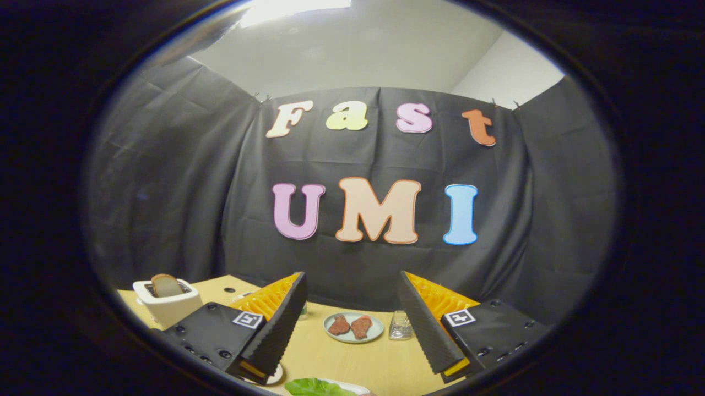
Please report the distance between the lens and the surface at (462, 146). Give it in inches. No need to be exact. Tell me briefly.
Answer: Roughly 28 inches.
Which is the far one, the surface at (494, 125) or the surface at (405, 90)? Tell me briefly.
Answer: Farther: the surface at (405, 90)
For the surface at (363, 242) and the surface at (358, 315), whose distance to the camera is larger? Tell me briefly.
Answer: I'd go with the surface at (363, 242).
How far away does the surface at (342, 210) sit from the point where this was shot? Give it in inches. No need to be exact. Tell me briefly.
Answer: It's about 30 inches away.
What's the depth of the surface at (308, 141) in this frame? Give it in inches. No need to be exact. Tell me briefly.
Answer: The camera is 34 inches from the surface at (308, 141).
I need the actual distance from the surface at (308, 141) to the surface at (405, 90), not the on-screen one. Give it in inches. No need to be exact. Tell me briefly.
Answer: It's about 26 inches.
